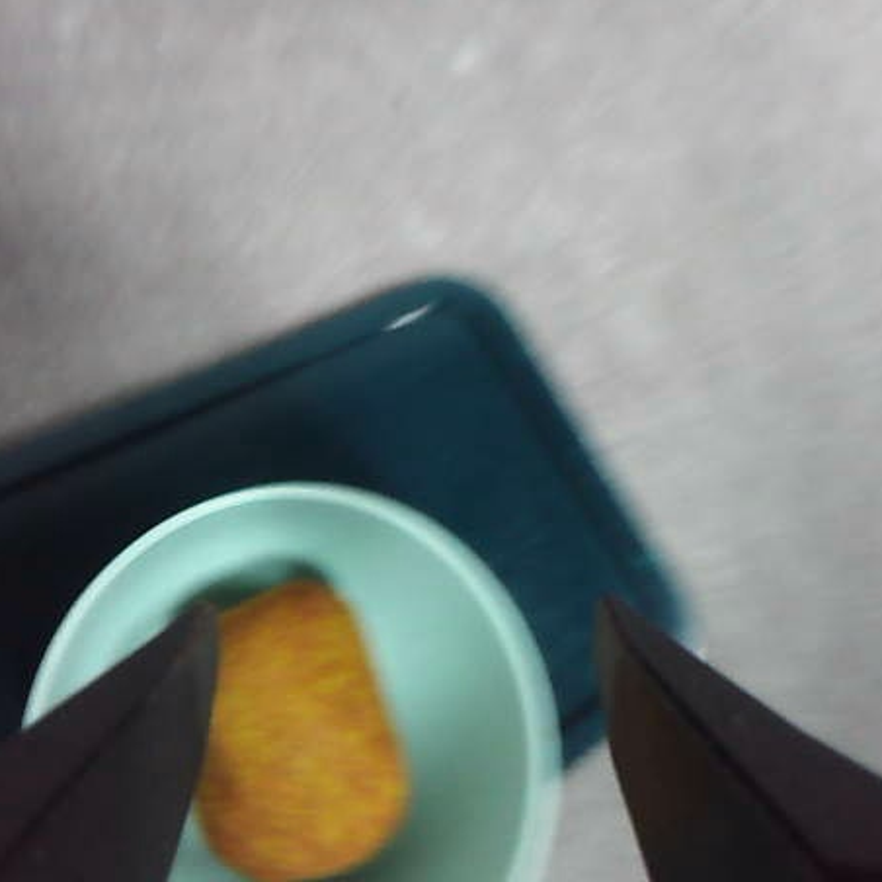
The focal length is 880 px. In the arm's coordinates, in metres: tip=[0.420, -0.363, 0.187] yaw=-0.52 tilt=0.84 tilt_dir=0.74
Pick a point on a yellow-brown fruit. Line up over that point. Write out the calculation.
Yellow-brown fruit: pixel (299, 726)
Going straight down, the gripper lands at: (271, 714)
Gap right in the image ≈ 0.006 m
Gap up in the image ≈ -0.003 m
Image right, in the arm's axes = (cos(yaw), sin(yaw)) = (cos(-0.52), sin(-0.52)) = (0.868, -0.497)
Image up, in the arm's axes = (-sin(yaw), cos(yaw)) = (0.497, 0.868)
Move = gap right * image right + gap up * image up = 0.006 * (0.868, -0.497) + (-0.003) * (0.497, 0.868) = (0.004, -0.006) m
New position = tip + move = (0.420, -0.363) + (0.004, -0.006) = (0.424, -0.369) m
Distance to move = sqrt(0.004^2 + (-0.006)^2) = 0.007 m
Lined up before the move (within 0.02 m)? 0.007 < 0.02, so yes
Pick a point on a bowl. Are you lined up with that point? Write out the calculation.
Bowl: pixel (500, 635)
Going straight down, the gripper lands at: (271, 714)
Gap right in the image ≈ 0.057 m
Gap up in the image ≈ 0.020 m
Image right, in the arm's axes = (cos(yaw), sin(yaw)) = (cos(-0.52), sin(-0.52)) = (0.868, -0.497)
Image up, in the arm's axes = (-sin(yaw), cos(yaw)) = (0.497, 0.868)
Move = gap right * image right + gap up * image up = 0.057 * (0.868, -0.497) + 0.020 * (0.497, 0.868) = (0.059, -0.011) m
New position = tip + move = (0.420, -0.363) + (0.059, -0.011) = (0.479, -0.374) m
Distance to move = sqrt(0.059^2 + (-0.011)^2) = 0.060 m
Lined up (within 0.02 m)? 0.060 >= 0.02, so no
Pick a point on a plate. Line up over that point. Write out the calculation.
Plate: pixel (512, 414)
Going straight down, the gripper lands at: (271, 714)
Gap right in the image ≈ 0.085 m
Gap up in the image ≈ 0.106 m
Image right, in the arm's axes = (cos(yaw), sin(yaw)) = (cos(-0.52), sin(-0.52)) = (0.868, -0.497)
Image up, in the arm's axes = (-sin(yaw), cos(yaw)) = (0.497, 0.868)
Move = gap right * image right + gap up * image up = 0.085 * (0.868, -0.497) + 0.106 * (0.497, 0.868) = (0.126, 0.050) m
New position = tip + move = (0.420, -0.363) + (0.126, 0.050) = (0.546, -0.313) m
Distance to move = sqrt(0.126^2 + 0.050^2) = 0.136 m
Lined up before the move (within 0.02 m)? 0.136 >= 0.02, so no
